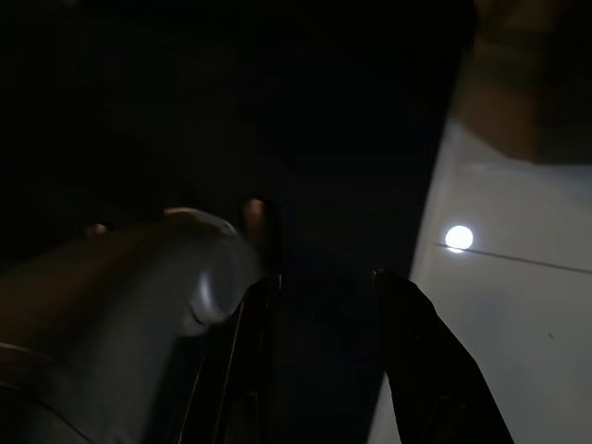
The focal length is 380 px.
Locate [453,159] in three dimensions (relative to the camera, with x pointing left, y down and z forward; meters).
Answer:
(-0.252, -0.091, 0.597)

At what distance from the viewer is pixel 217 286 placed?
283 mm

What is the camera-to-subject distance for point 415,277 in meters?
0.607

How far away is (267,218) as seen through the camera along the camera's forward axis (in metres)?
0.597

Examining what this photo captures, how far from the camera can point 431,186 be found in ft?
1.964

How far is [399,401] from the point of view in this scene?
8.0 centimetres

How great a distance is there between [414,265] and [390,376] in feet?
1.811

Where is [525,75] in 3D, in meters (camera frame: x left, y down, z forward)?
(-0.394, -0.242, 0.639)

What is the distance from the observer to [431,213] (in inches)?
23.71

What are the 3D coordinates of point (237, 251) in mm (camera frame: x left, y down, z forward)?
(52, 31, 335)

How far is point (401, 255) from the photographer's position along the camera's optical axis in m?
0.605

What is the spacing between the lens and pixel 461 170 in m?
0.597

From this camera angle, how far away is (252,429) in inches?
2.52
